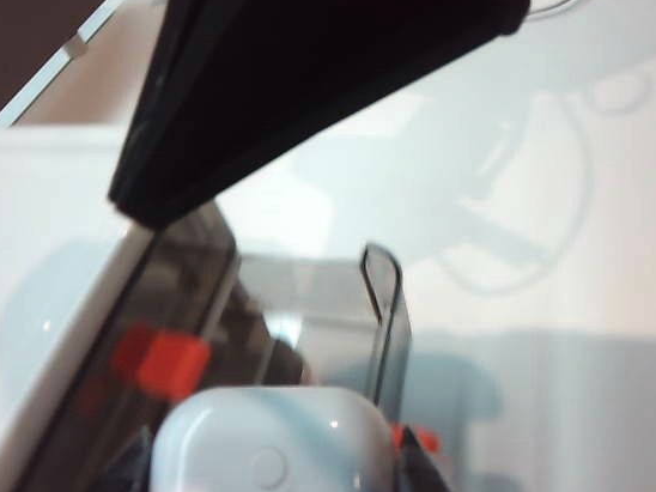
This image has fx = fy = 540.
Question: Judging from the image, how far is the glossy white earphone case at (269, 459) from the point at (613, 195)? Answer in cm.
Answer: ~28.8 cm

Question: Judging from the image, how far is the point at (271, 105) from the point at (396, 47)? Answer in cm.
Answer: ~2.8 cm

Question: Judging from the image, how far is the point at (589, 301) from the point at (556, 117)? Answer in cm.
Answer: ~14.2 cm

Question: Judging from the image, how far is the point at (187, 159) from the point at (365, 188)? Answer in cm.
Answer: ~26.0 cm

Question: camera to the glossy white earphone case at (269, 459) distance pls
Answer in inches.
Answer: ~3.4 in

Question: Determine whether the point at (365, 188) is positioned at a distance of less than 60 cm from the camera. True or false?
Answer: True

